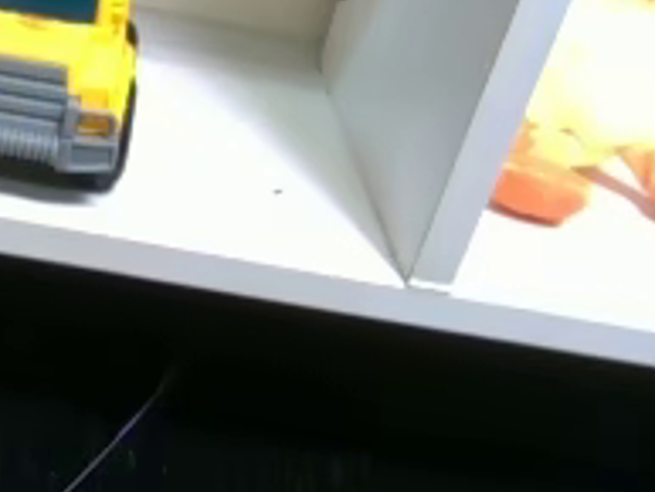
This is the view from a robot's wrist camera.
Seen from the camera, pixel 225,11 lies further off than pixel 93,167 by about 17.2 centimetres.
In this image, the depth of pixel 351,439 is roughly 40.9 centimetres.
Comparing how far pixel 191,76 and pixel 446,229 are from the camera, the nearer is pixel 446,229.
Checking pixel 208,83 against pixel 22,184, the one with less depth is pixel 22,184.
